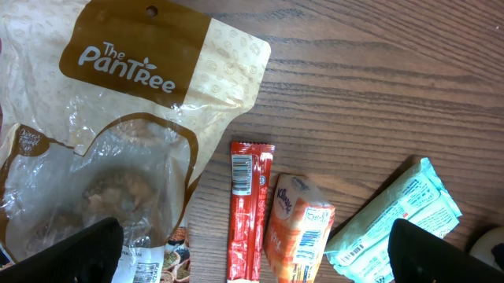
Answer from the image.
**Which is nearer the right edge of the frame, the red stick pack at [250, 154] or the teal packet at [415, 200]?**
the teal packet

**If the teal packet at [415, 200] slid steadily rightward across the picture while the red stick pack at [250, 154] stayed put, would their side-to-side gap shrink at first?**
no

